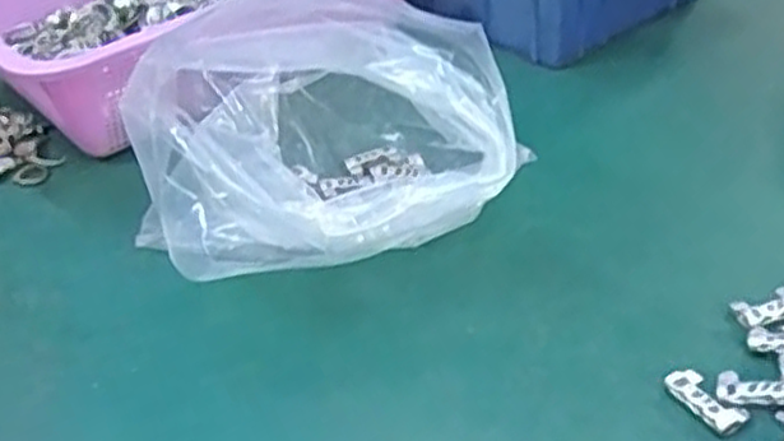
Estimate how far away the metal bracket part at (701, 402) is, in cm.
35.2
